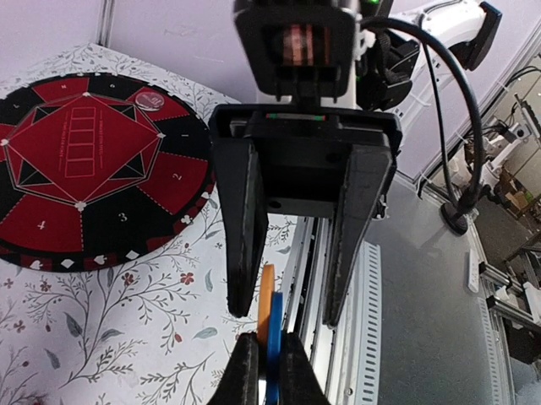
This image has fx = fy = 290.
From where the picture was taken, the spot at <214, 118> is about 14.7 cm away.
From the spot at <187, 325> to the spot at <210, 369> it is 5.7 cm.
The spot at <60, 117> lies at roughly 41.5 cm from the camera.
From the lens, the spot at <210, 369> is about 27.4 cm away.
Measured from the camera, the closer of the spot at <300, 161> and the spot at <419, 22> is the spot at <300, 161>.
